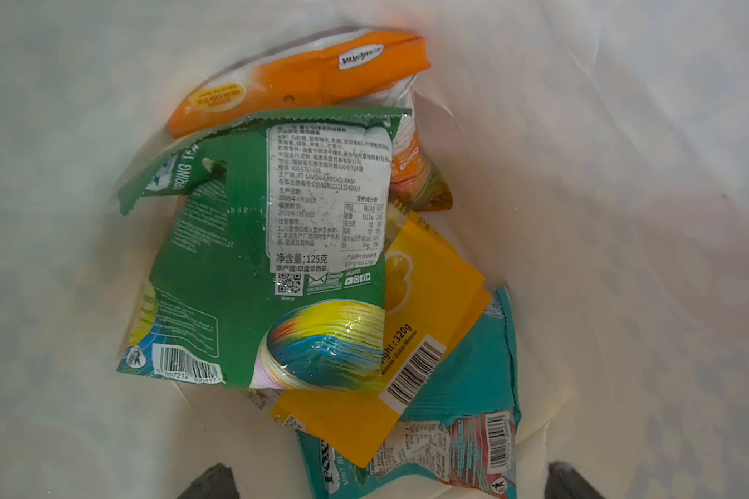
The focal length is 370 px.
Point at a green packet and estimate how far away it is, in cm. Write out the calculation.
Position in the image: (262, 293)
Opposite edges: (250, 386), (265, 112)
Apparent span = sqrt((265 - 250)^2 + (386 - 112)^2) = 274 px
True span: about 11.8 cm
Depth = focal length * true span / apparent span = 370 * 11.8 / 274 = 15.9 cm
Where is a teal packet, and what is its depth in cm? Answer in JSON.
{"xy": [451, 436], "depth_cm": 23.9}
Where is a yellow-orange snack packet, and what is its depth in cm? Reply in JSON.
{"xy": [436, 295], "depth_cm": 21.4}
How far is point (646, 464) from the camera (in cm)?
17.5
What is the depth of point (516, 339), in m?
0.27
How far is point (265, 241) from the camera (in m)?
0.15
